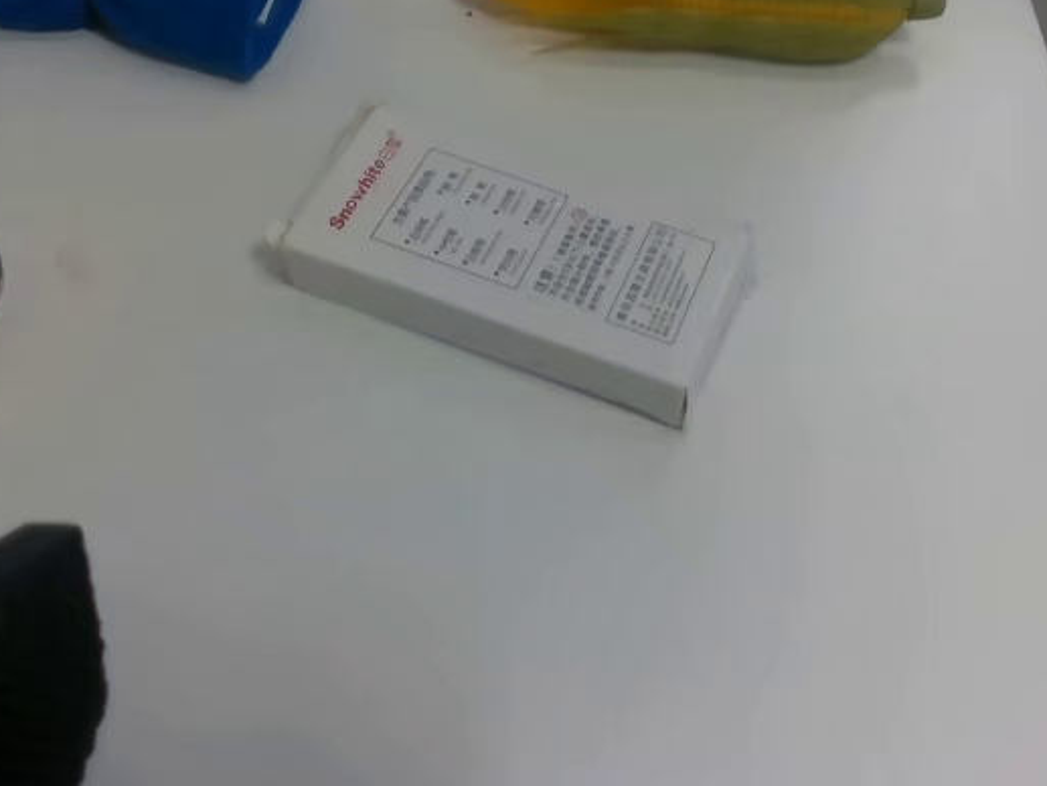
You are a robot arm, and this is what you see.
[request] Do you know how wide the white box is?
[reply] 72 millimetres
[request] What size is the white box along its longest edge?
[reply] 155 millimetres
